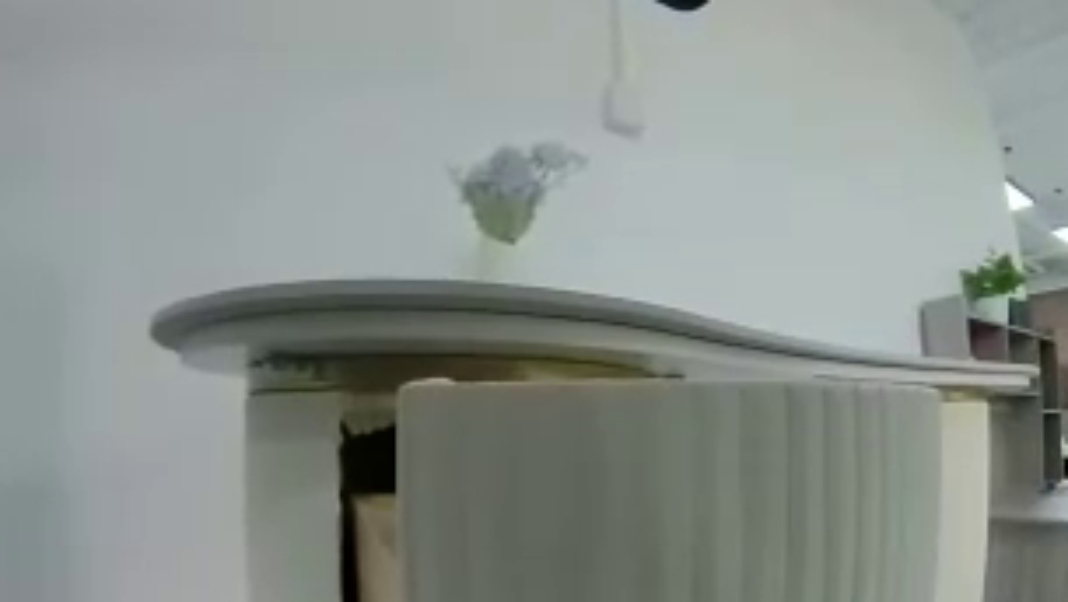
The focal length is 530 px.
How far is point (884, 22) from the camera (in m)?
1.598
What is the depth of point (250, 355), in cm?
31.3
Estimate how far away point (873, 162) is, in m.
1.413
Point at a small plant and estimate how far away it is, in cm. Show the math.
Position in the image: (502, 187)
Endpoints: (473, 212), (583, 157)
Size in the image = √((583 − 473)² + (212 − 157)²) = 123 px
Actual size ≈ 16.7 cm
Depth = focal length × actual size / size in the image = 530 × 16.7 / 123 = 72.0 cm
